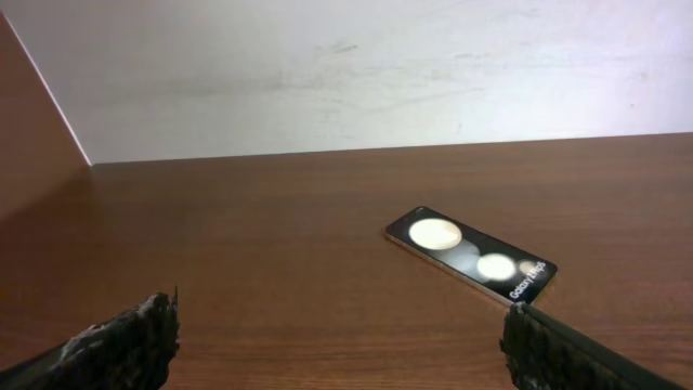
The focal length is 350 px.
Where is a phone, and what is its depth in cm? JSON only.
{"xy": [511, 274], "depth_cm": 33.4}
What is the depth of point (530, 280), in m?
0.33
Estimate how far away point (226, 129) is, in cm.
64.4
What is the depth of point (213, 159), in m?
0.66
